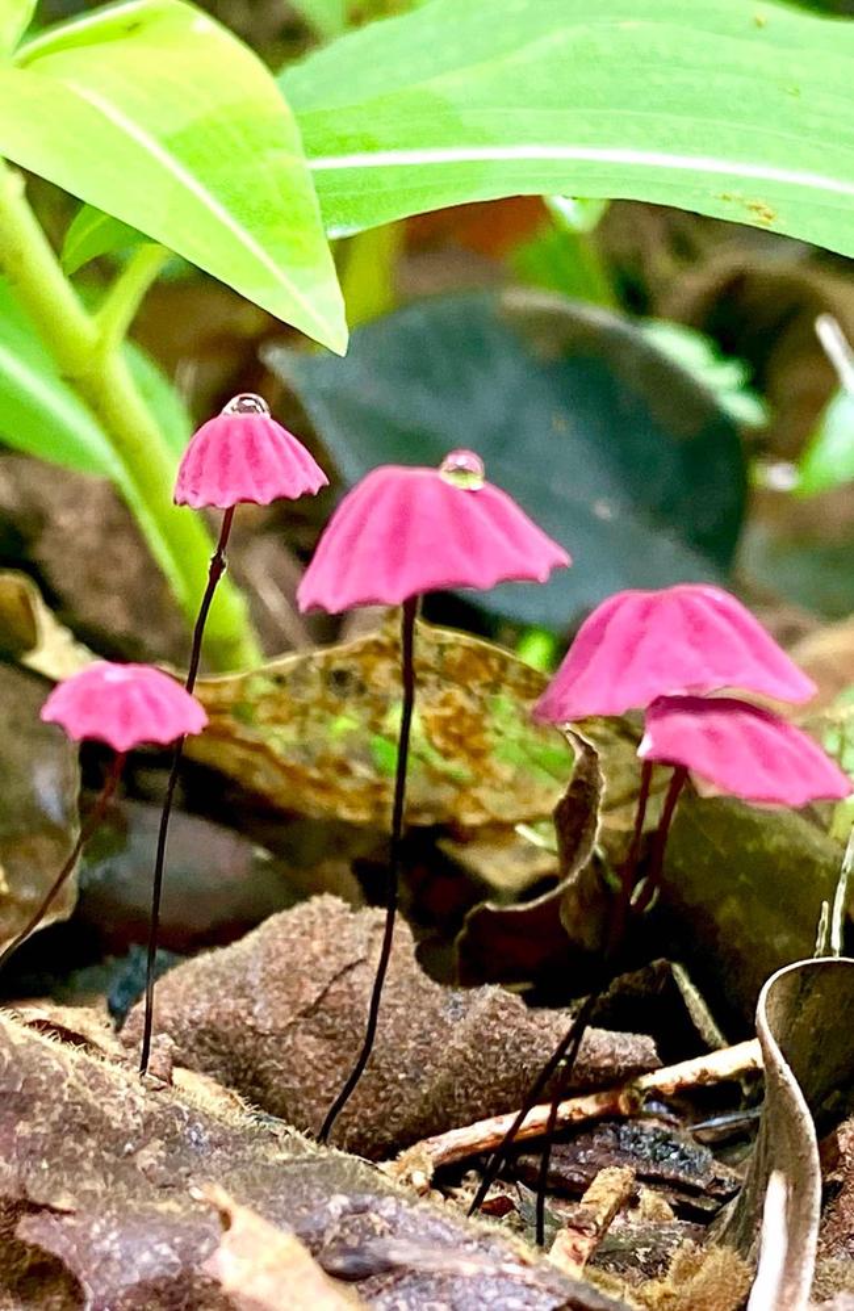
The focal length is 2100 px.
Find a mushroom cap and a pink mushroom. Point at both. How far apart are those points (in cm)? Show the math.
Mushroom cap: at (668, 654), depth: about 12.4 cm
Pink mushroom: at (397, 572), depth: about 12.3 cm
Gap across the image: about 1.7 cm
Depth gap = 12.4 - 12.3 = 0.1 cm
Straight-line distance = sqrt(gap across the image^2 + depth gap^2) = sqrt(1.7^2 + 0.1^2) = 1.7 cm
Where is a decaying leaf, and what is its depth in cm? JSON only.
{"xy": [319, 1031], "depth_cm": 16.8}
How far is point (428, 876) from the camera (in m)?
0.21
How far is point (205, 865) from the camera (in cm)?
20.9
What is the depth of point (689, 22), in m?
0.21
